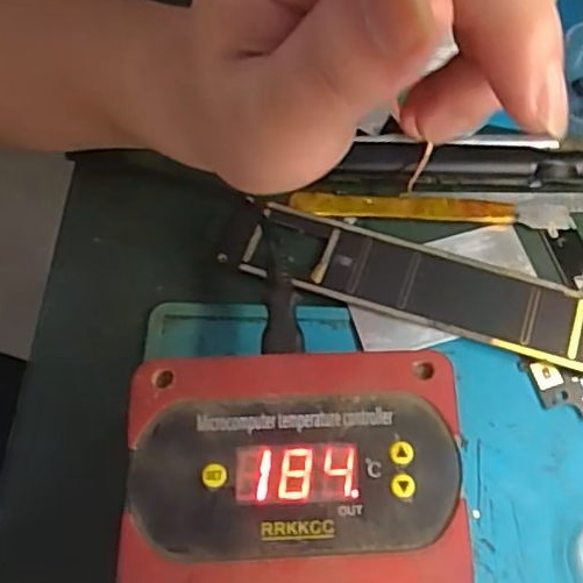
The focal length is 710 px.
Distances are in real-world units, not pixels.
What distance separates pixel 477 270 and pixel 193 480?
14.9 cm

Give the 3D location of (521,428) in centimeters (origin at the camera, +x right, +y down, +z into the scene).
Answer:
(9.0, 5.4, 26.6)

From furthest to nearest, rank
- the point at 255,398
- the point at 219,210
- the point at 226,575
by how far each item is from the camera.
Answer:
the point at 219,210 → the point at 255,398 → the point at 226,575

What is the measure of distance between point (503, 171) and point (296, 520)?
17.9cm

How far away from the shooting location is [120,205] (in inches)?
12.03

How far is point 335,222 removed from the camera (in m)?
0.306

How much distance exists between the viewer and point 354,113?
0.146m

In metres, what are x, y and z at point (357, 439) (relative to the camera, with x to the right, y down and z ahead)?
(0.021, 0.045, 0.213)

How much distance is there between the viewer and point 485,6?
12.1 cm

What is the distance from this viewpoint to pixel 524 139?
1.006 feet

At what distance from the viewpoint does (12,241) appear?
1203mm

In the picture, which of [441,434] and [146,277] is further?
[146,277]

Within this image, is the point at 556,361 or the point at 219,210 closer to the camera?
the point at 556,361

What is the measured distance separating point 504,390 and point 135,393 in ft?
0.463

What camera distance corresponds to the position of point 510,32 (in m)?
0.121

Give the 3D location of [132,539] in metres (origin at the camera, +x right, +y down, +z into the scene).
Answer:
(-0.045, 0.071, 0.204)

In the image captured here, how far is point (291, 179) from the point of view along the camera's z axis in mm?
185

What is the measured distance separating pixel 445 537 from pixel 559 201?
0.551 feet

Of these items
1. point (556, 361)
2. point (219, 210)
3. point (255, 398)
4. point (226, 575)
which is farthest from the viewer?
point (219, 210)

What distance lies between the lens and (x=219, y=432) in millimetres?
216

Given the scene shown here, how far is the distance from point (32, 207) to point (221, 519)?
3.477ft

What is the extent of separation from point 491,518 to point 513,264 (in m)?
0.105

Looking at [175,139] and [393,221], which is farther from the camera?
[393,221]
